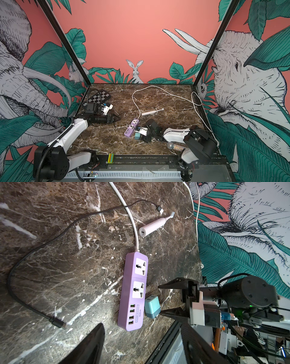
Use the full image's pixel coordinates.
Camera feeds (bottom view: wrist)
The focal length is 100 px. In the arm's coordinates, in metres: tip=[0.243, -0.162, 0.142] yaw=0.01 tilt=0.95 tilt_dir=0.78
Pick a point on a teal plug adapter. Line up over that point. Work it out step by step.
Teal plug adapter: at (152, 308)
Going straight down, the gripper lands at: (91, 307)
Error right in the image ~ 0.137 m
Error up in the image ~ -0.017 m
Image right, in the arm's axes = (cos(yaw), sin(yaw)) = (cos(0.01), sin(0.01)) = (1.000, 0.010)
Image up, in the arm's axes = (-sin(yaw), cos(yaw)) = (-0.010, 1.000)
Move = error right * image right + error up * image up = 0.137 * (1.000, 0.010) + (-0.017) * (-0.010, 1.000) = (0.137, -0.016) m
Goal = tip + move = (0.243, -0.162) + (0.137, -0.016) = (0.380, -0.178) m
Distance to move = sqrt(0.137**2 + (-0.016)**2) = 0.138 m
Lined up before moving (within 0.02 m)? 0.138 >= 0.02, so no
